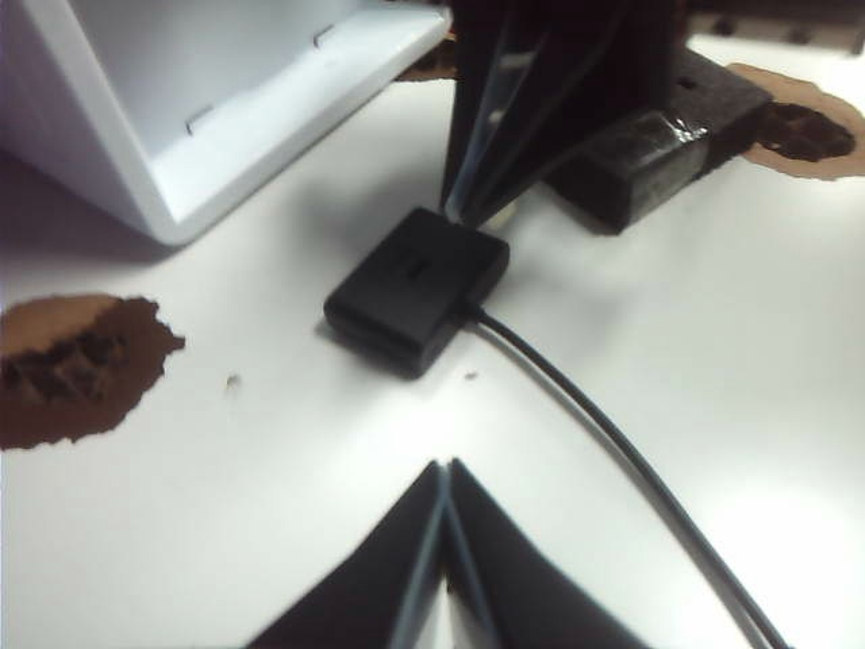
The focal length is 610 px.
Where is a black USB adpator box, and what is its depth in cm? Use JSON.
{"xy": [398, 307], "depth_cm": 25.0}
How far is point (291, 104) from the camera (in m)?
0.351
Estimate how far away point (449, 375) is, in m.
0.254
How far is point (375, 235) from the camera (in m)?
0.307
